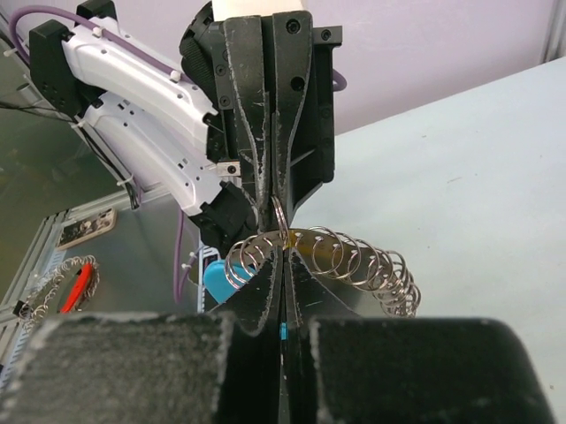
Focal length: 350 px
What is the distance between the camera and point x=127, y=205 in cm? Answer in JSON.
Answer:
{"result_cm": 84.9}
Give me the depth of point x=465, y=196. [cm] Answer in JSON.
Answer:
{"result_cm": 56.6}
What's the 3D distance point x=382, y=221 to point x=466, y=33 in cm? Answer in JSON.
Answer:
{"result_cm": 48.1}
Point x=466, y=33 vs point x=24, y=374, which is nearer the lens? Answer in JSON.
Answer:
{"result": "point x=24, y=374"}
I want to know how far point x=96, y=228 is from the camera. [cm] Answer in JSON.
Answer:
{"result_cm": 80.7}
